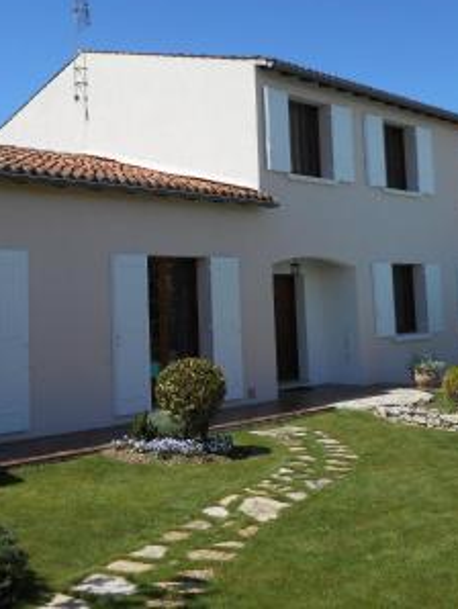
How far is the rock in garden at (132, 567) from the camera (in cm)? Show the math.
Edge pixels: (106, 565), (153, 568)
True size ≈ 32.0 cm
Apparent size = sqrt((153 - 106)^2 + (568 - 565)^2) = 47 px
Focal length ≈ 760 px
Distance = focal length * true size / apparent size = 760 * 32.0 / 47 = 517.4 cm
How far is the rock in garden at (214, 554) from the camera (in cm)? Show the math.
Edge pixels: (186, 554), (235, 555)
True size ≈ 35.1 cm
Apparent size = sqrt((235 - 186)^2 + (555 - 554)^2) = 49 px
Distance = focal length * true size / apparent size = 760 * 35.1 / 49 = 544.4 cm
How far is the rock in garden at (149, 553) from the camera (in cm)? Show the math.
Edge pixels: (130, 553), (165, 555)
True size ≈ 25.3 cm
Apparent size = sqrt((165 - 130)^2 + (555 - 553)^2) = 35 px
Distance = focal length * true size / apparent size = 760 * 25.3 / 35 = 549.4 cm
